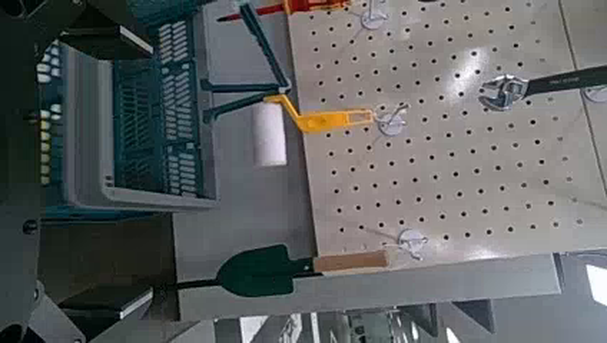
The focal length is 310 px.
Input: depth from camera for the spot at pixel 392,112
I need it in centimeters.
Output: Roughly 47.0 cm from the viewpoint.
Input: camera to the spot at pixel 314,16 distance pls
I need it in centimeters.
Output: The depth is 51.1 cm.
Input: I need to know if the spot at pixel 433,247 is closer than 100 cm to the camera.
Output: yep
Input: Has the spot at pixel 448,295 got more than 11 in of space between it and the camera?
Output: yep
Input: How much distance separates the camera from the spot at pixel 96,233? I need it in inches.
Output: I'd say 15.3 in.
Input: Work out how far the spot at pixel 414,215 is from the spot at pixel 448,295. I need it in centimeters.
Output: ~13.7 cm
